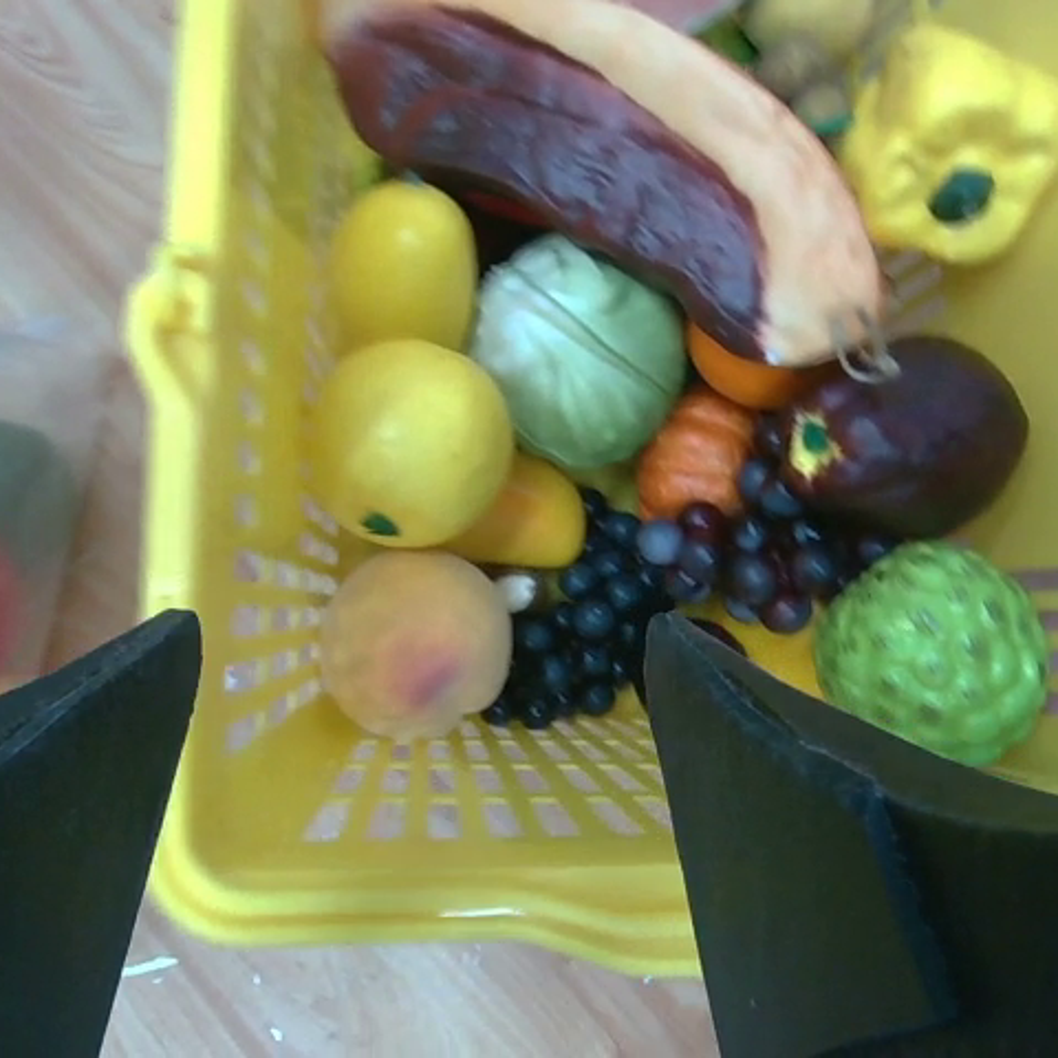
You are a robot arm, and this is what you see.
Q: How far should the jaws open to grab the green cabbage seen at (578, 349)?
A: I'd put it at 9.2 centimeters.
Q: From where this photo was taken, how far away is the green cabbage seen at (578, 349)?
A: Roughly 33.9 centimeters.
